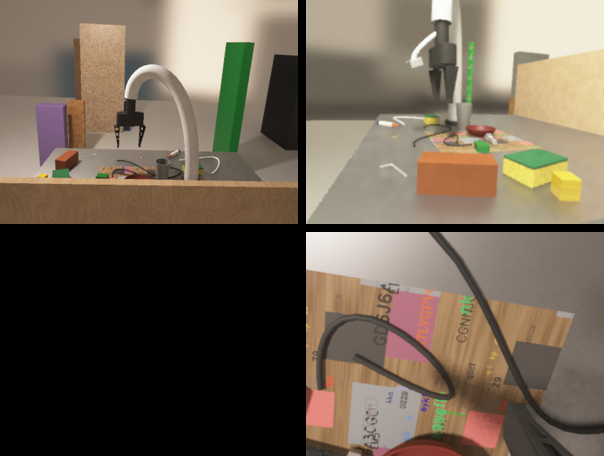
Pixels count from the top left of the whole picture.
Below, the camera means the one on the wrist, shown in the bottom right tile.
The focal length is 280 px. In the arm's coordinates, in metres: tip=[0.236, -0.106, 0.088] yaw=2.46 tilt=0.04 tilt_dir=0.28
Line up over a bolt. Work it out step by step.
Bolt: pixel (324, 455)
Where the gripper would land: (411, 324)
Offset right in the picture ≈ -0.084 m
Offset up in the picture ≈ -0.131 m
Picture right, in the arm's axes = (cos(yaw), sin(yaw)) = (cos(2.46), sin(2.46)) = (-0.777, 0.630)
Picture up, in the arm's axes = (-sin(yaw), cos(yaw)) = (-0.630, -0.777)
Move = offset right * picture right + offset up * picture up = -0.084 * (-0.777, 0.630) + (-0.131) * (-0.630, -0.777) = (0.148, 0.049) m
New position = tip + move = (0.236, -0.106) + (0.148, 0.049) = (0.384, -0.057) m
Distance to move = sqrt(0.148^2 + 0.049^2) = 0.156 m
Lined up before the move (within 0.02 m)? 0.156 >= 0.02, so no
